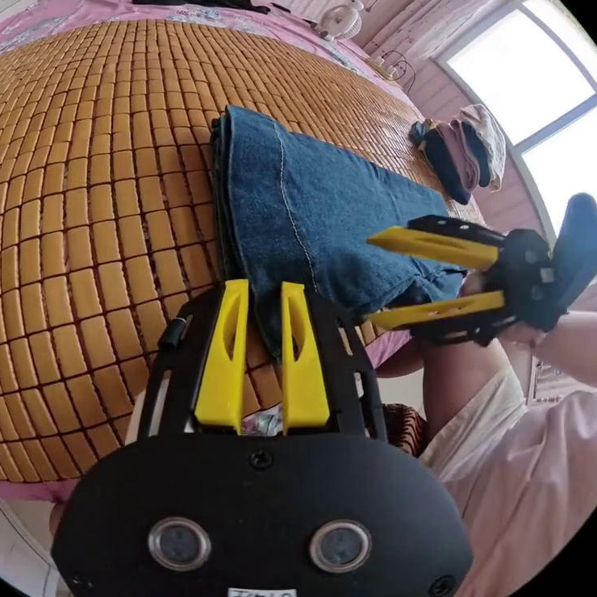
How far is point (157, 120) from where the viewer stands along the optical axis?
18.6 centimetres

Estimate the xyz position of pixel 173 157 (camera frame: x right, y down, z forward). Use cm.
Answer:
(-13.2, -15.1, 18.9)

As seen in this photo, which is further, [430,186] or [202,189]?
[430,186]

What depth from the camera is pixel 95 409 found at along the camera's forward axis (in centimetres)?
11.5

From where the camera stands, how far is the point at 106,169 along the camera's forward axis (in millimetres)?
147

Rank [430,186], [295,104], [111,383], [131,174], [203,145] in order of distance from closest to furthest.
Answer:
[111,383] → [131,174] → [203,145] → [295,104] → [430,186]

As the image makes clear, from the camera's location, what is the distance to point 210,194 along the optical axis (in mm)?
205

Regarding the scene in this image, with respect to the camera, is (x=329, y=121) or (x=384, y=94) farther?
(x=384, y=94)

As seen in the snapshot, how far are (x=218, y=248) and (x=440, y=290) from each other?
1.257ft

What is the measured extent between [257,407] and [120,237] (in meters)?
0.195

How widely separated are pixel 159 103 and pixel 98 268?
0.788 feet

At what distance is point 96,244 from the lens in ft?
0.451

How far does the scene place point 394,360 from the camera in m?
0.585

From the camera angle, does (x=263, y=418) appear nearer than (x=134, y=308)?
No

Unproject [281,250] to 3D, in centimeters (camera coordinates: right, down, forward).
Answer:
(-1.6, -4.4, 20.5)

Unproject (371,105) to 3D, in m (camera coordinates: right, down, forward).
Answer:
(0.268, -0.628, 0.567)

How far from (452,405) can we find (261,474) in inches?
17.56

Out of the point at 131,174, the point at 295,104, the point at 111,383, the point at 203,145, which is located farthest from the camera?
the point at 295,104

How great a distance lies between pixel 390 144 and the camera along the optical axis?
1.712ft

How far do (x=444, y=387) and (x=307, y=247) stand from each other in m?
0.393

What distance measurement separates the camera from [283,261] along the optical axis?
20.5 centimetres

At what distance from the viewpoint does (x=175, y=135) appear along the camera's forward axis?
7.72 inches

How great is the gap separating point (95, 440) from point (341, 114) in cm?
69.3
